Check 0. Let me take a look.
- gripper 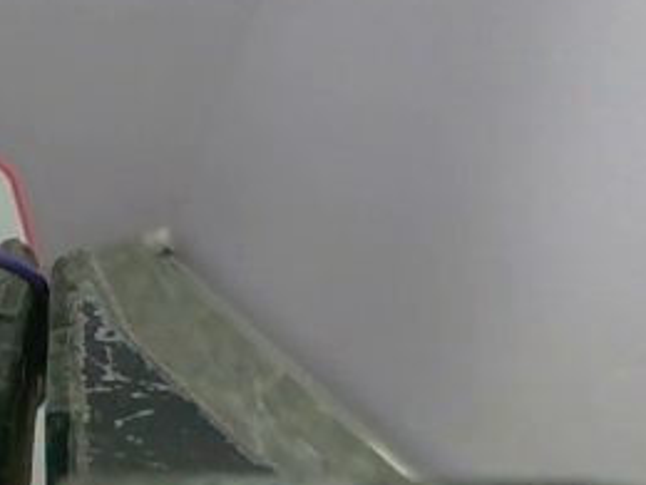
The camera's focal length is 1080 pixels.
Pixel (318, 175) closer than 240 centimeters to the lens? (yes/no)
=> Yes.
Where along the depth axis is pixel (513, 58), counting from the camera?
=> 93.6 centimeters.
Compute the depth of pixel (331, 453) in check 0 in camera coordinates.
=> 103.5 centimeters.
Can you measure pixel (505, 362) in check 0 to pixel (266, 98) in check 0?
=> 33.4 centimeters.
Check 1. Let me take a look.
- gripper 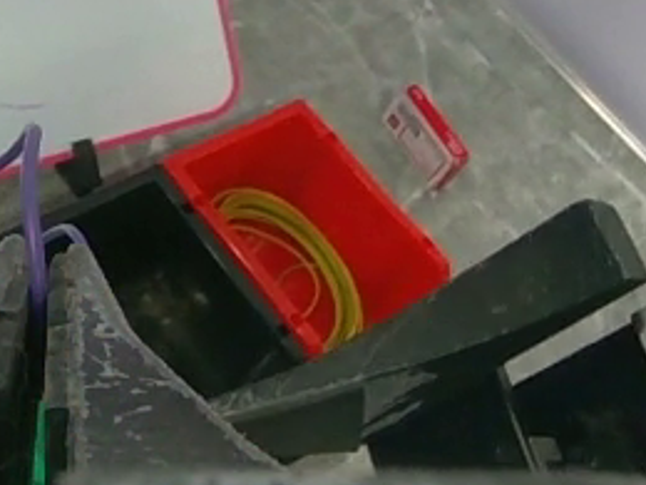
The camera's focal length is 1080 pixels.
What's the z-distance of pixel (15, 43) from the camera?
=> 63.3 centimeters.
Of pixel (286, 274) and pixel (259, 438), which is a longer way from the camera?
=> Pixel (286, 274).
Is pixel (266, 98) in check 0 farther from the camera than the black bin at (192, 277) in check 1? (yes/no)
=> Yes.
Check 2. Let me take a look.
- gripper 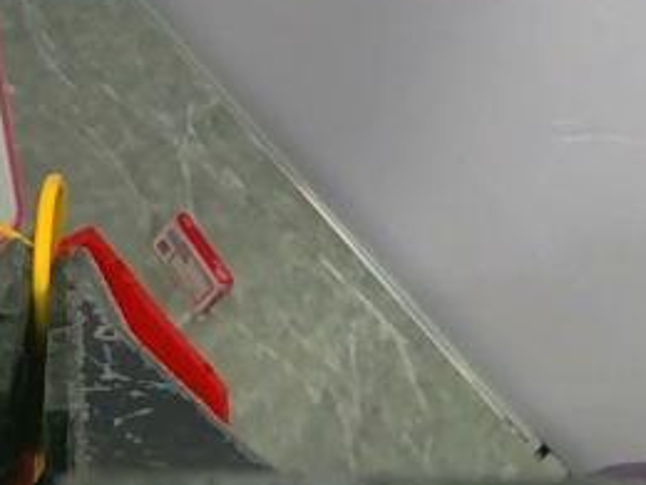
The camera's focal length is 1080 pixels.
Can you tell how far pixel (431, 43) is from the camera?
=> 93.4 centimeters.
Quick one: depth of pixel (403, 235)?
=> 101.9 centimeters.
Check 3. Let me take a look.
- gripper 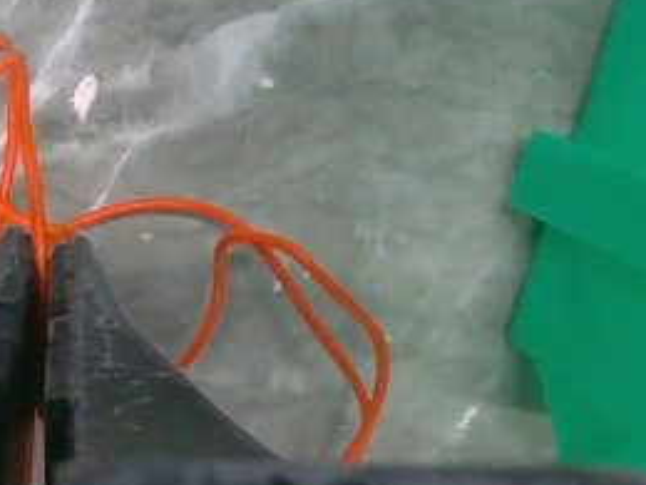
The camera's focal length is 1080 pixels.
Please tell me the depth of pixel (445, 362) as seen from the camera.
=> 21.4 centimeters.
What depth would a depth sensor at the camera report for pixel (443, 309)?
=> 21.1 centimeters.
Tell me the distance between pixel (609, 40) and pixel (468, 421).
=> 7.5 centimeters.
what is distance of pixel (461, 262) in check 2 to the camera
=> 99.7 centimeters.
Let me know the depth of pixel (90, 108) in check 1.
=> 66.6 centimeters.
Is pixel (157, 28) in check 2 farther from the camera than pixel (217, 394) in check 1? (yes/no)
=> Yes.
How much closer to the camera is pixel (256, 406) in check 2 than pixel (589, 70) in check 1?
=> 18.5 centimeters.
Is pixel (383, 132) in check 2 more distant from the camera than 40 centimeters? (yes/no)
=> Yes.
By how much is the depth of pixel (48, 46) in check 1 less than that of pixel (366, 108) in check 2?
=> 34.9 centimeters.
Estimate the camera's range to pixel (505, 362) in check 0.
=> 102.7 centimeters.
